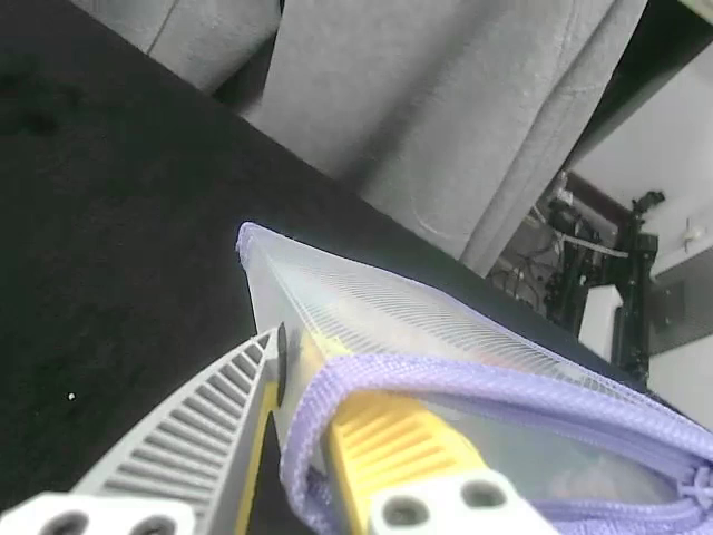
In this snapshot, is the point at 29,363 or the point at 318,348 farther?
the point at 29,363

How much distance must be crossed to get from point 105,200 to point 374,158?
37.4cm

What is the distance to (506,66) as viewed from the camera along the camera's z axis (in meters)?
0.52

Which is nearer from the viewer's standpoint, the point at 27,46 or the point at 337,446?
the point at 337,446

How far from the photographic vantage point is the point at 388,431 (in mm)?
97

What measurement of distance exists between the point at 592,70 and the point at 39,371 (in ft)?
1.80

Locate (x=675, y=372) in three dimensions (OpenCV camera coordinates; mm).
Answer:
(966, 326, 1480)

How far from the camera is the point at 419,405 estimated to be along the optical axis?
0.10 meters

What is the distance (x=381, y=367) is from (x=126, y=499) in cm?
5.3

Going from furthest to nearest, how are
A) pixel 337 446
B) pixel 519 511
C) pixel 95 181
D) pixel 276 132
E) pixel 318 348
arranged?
pixel 276 132 > pixel 95 181 > pixel 318 348 > pixel 337 446 > pixel 519 511

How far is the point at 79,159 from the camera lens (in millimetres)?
376

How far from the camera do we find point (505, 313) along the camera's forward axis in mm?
436

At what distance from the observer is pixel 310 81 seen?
0.57 metres

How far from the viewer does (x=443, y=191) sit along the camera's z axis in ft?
2.06

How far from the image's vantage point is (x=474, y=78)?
0.54m

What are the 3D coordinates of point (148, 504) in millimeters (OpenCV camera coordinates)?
(-28, 35, 73)

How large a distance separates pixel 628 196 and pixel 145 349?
224.3 centimetres
